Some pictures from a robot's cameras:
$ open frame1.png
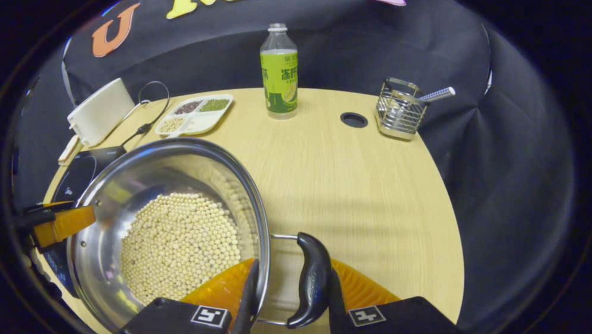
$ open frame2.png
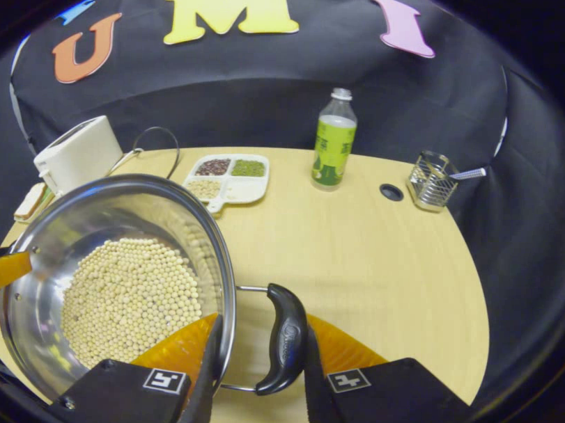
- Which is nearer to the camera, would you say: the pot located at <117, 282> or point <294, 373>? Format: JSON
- {"answer": "point <294, 373>"}
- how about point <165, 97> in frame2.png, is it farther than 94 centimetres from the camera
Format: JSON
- {"answer": false}
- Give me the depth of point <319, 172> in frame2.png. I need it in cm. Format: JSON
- {"answer_cm": 40.7}
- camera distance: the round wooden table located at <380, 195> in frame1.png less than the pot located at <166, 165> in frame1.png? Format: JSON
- {"answer": false}
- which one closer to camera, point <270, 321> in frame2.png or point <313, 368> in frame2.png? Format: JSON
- {"answer": "point <313, 368> in frame2.png"}
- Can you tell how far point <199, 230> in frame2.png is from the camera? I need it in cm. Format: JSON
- {"answer_cm": 16.2}
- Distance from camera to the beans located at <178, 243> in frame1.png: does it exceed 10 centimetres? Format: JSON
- {"answer": true}
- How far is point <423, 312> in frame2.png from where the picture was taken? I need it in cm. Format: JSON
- {"answer_cm": 24.7}
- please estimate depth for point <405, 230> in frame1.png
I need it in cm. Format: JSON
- {"answer_cm": 20.5}
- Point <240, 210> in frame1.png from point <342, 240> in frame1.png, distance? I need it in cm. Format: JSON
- {"answer_cm": 12.0}
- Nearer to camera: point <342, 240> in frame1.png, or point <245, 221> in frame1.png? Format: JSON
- {"answer": "point <245, 221> in frame1.png"}
